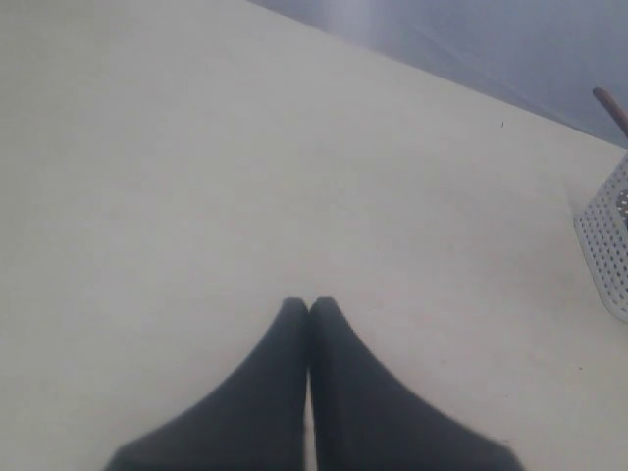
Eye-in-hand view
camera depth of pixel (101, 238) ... 29.5 cm
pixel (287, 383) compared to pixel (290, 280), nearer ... pixel (287, 383)
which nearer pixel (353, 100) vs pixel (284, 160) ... pixel (284, 160)
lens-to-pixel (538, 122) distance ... 65.7 cm
